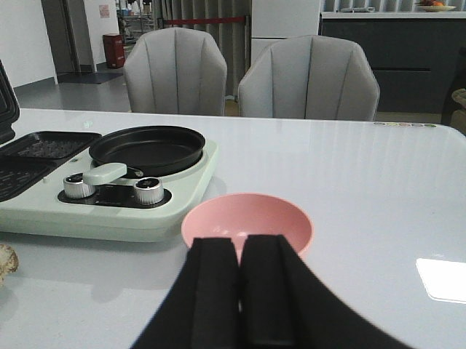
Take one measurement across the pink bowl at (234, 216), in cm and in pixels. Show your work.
Actual size: about 13.1 cm
Edges: (181, 229), (310, 222)
Size in pixels = sqrt((310 - 181)^2 + (229 - 222)^2) = 129 px
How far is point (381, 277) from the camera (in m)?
0.375
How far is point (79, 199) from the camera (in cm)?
41.2
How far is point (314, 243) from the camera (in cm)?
42.7
